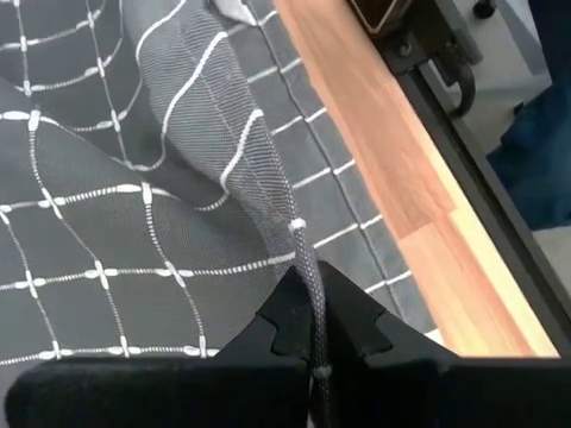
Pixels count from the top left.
Depth reading at the point at (483,265), in centimeters? Roughly is fine.

19 cm.

The point at (546,106) — depth, in centimeters? Roughly is fine.

53 cm.

From where this photo was taken, how far away is the point at (496,23), in centimeters? Roughly is fine.

110 cm.

How much distance separates the camera from the point at (441,86), in centimeters? Roughly is fine.

21 cm.

Verify: the point at (519,75) has smaller depth from the camera than the point at (262,315). Yes or no?

No.

What distance is the point at (456,331) from the camera at, in centimeters? Roughly is fine.

19 cm.

Estimate how far the point at (496,23) lies from the point at (546,106) in the physical scene. [centimeters] Roughly is fine.

73 cm.

